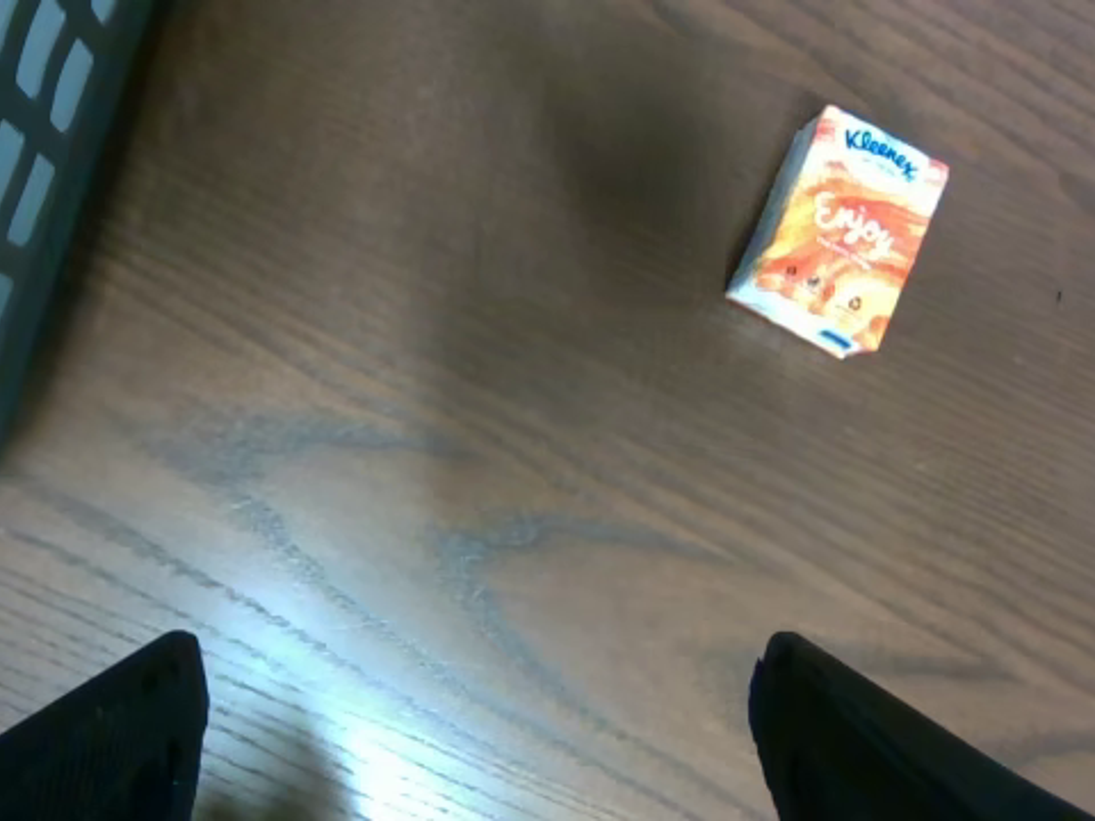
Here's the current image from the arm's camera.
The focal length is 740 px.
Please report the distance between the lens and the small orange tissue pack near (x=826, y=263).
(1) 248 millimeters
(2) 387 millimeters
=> (1) 248 millimeters
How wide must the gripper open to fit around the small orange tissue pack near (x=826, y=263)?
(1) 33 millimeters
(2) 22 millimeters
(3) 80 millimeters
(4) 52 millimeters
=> (4) 52 millimeters
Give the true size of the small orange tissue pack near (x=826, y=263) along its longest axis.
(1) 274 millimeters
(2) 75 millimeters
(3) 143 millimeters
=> (2) 75 millimeters
